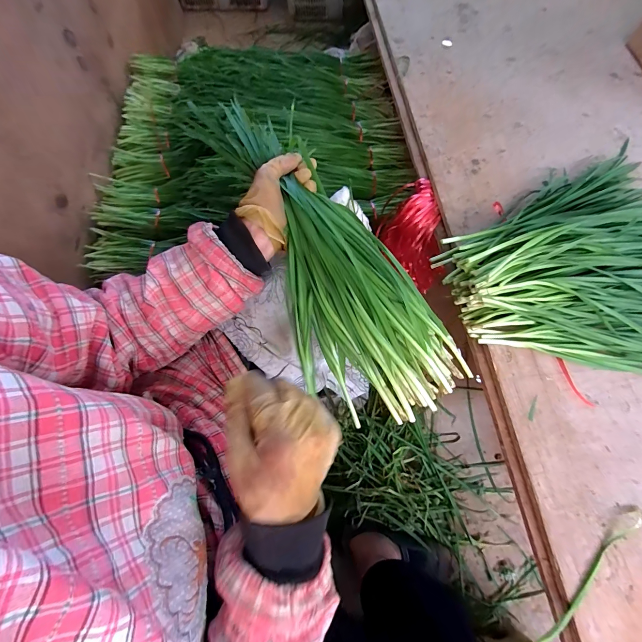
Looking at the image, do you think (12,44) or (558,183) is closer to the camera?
(558,183)

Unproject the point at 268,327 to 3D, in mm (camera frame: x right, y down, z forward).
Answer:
(-66, 8, 400)

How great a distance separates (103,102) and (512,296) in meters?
1.014

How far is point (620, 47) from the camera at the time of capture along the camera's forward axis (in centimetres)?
65.3

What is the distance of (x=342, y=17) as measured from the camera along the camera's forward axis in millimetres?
1269

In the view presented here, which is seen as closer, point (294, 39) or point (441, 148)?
point (441, 148)

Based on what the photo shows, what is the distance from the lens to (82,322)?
26.5 centimetres

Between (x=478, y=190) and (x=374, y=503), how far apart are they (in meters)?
0.627

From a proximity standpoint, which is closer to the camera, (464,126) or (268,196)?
(268,196)

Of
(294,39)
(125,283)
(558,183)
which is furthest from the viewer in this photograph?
(294,39)

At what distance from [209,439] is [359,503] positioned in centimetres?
44.2

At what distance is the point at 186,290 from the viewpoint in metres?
0.324

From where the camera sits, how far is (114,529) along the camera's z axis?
193 millimetres

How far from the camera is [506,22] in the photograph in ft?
2.276

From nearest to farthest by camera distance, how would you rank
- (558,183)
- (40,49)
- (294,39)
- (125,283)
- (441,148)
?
(125,283) → (558,183) → (441,148) → (40,49) → (294,39)

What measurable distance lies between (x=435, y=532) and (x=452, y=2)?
1.176m

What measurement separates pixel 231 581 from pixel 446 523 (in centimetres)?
63.1

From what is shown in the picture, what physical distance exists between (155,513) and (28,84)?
0.823m

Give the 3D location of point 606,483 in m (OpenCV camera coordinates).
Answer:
(0.328, 0.187, 0.361)

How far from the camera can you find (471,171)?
21.16 inches

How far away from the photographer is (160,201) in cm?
71.7

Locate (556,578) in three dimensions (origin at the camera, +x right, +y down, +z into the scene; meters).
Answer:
(0.247, 0.271, 0.330)

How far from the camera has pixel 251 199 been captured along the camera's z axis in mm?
332
